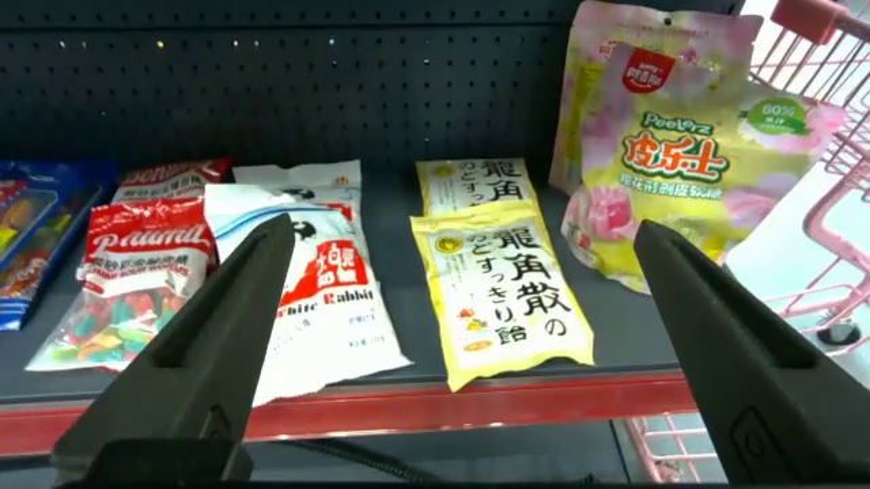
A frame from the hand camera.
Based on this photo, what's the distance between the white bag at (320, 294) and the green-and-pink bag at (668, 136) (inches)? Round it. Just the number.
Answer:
11
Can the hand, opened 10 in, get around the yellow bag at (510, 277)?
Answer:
yep
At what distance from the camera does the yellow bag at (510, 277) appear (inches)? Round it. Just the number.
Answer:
15
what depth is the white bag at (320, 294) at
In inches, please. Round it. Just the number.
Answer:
13
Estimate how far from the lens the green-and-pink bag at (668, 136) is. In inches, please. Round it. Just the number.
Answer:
13
